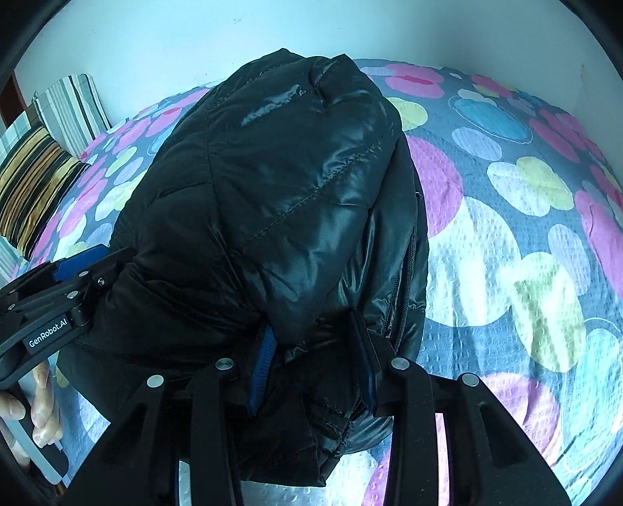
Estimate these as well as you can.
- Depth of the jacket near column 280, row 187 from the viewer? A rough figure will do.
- about 0.09m
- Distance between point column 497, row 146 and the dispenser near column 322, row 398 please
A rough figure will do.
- I can't tell, because I don't see any dispenser.
